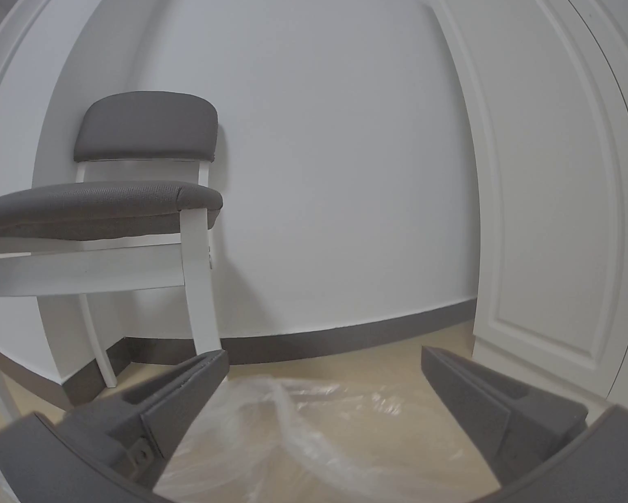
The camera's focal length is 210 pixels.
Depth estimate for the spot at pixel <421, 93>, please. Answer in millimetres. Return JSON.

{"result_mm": 627}

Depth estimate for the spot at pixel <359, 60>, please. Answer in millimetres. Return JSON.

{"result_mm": 579}

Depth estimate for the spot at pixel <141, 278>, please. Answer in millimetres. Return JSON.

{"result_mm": 160}

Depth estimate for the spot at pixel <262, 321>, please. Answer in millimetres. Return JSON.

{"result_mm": 598}

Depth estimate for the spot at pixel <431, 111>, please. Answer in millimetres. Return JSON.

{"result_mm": 640}

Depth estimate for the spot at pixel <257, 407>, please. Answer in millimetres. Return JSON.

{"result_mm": 407}

